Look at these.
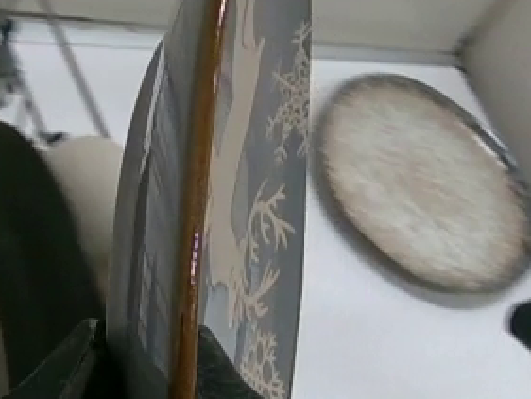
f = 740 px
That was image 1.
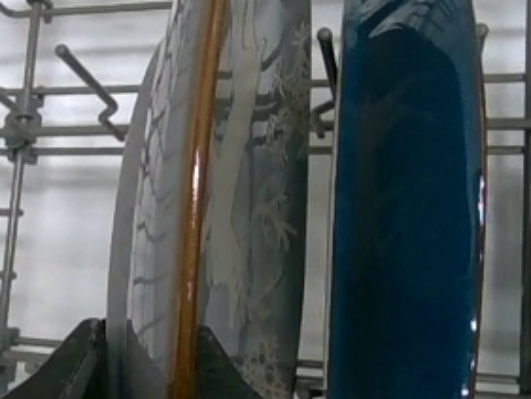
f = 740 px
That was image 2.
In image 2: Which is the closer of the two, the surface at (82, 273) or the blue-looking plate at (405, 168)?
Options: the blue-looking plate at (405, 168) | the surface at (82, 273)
the blue-looking plate at (405, 168)
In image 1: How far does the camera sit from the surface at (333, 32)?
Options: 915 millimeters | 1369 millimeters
915 millimeters
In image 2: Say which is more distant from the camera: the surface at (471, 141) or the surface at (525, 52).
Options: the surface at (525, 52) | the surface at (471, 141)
the surface at (525, 52)
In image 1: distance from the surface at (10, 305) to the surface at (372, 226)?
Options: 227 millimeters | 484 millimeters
484 millimeters
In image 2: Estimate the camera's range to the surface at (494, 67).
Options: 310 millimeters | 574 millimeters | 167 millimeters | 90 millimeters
310 millimeters
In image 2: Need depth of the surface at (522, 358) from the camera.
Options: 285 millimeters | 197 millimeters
285 millimeters
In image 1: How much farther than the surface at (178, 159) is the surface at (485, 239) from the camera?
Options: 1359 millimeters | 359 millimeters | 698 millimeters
698 millimeters
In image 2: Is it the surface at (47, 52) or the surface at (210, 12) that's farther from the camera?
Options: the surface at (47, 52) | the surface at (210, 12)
the surface at (47, 52)
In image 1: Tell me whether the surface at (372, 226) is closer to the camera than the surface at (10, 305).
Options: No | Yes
No
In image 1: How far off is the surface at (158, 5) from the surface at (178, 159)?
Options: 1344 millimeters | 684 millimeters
684 millimeters
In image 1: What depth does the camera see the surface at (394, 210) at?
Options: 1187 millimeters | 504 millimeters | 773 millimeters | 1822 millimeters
773 millimeters
